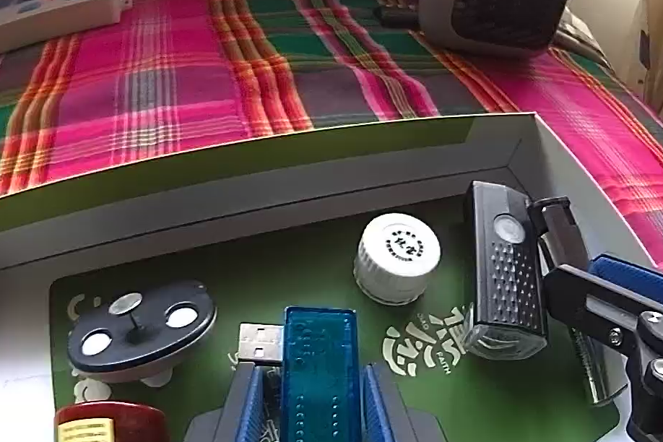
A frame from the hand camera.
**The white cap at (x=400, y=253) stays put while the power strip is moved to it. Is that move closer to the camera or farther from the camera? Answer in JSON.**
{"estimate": "closer"}

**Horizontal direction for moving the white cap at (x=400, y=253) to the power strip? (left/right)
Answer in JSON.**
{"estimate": "left"}

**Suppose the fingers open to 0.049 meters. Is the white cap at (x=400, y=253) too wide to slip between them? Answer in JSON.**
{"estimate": false}

